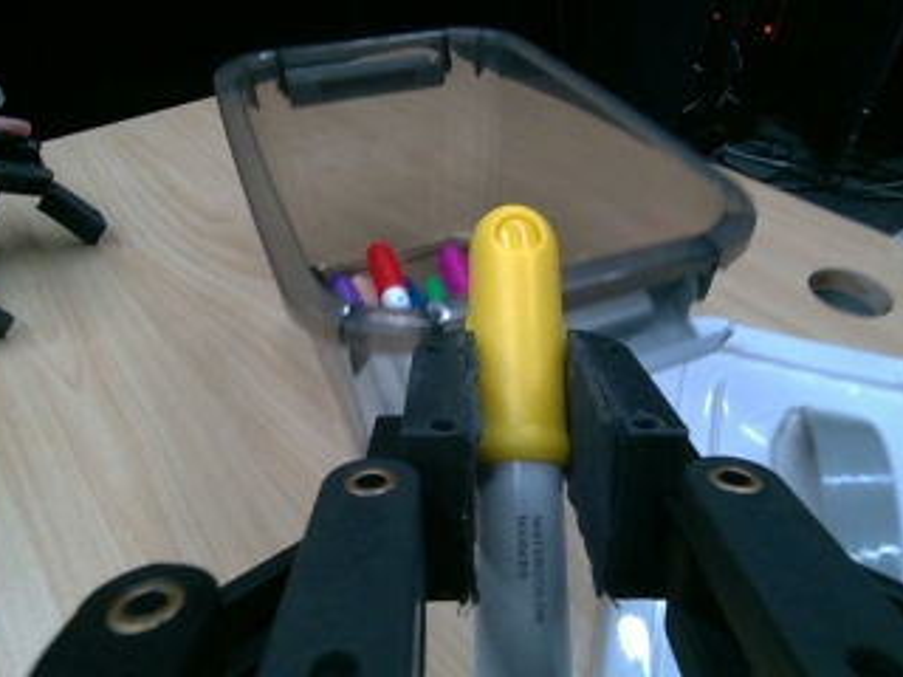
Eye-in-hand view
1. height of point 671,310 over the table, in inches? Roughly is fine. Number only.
4
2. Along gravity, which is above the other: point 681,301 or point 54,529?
point 681,301
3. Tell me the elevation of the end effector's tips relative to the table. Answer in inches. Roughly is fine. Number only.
6
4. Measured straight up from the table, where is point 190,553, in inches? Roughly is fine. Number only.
0
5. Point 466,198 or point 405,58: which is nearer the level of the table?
point 466,198
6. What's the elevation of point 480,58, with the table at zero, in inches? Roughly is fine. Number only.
5
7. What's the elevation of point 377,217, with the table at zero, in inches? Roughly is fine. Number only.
1
